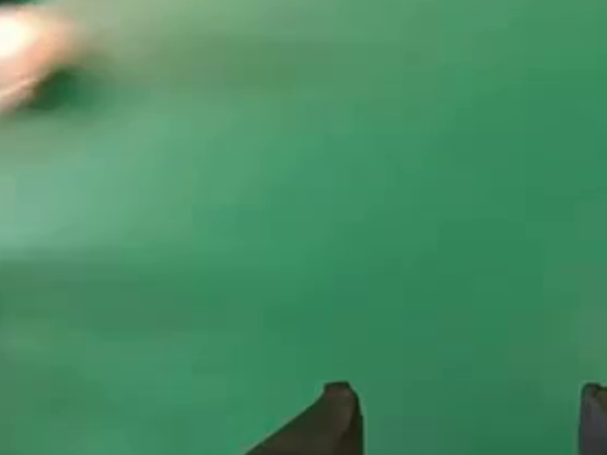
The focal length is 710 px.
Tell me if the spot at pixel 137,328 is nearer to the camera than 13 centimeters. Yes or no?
No
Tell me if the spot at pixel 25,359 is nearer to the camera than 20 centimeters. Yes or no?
No
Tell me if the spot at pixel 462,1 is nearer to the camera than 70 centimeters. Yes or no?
Yes
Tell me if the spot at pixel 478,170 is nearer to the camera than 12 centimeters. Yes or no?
No
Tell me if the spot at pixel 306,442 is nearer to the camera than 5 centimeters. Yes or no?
No
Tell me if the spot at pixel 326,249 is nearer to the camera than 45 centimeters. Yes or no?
Yes
